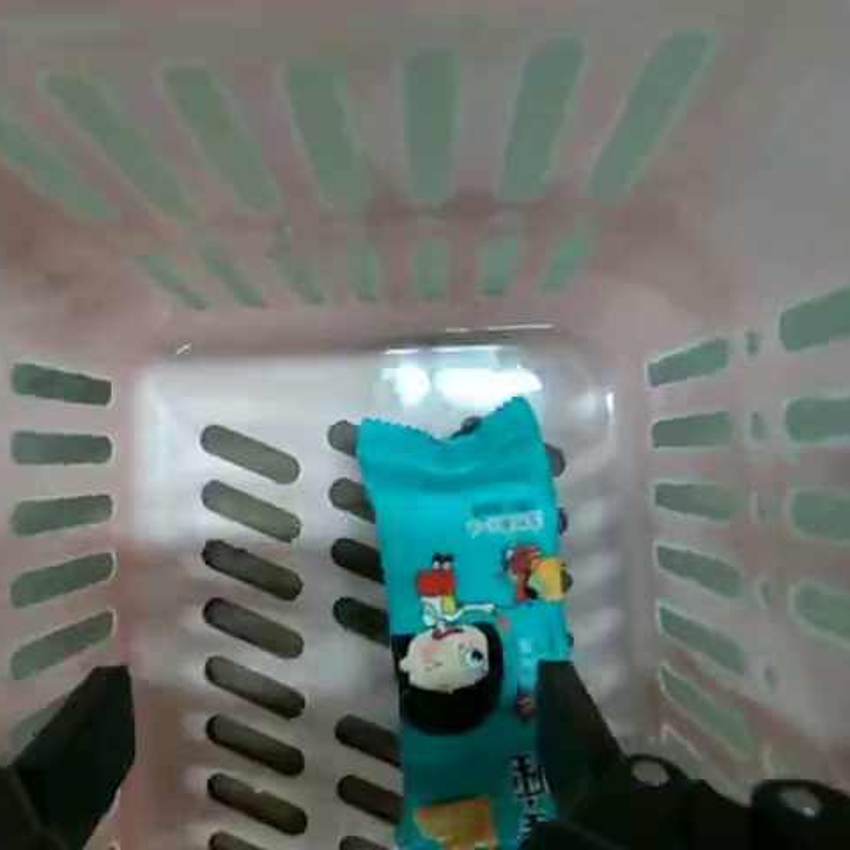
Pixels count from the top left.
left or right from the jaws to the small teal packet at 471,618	right
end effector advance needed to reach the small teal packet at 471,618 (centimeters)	2
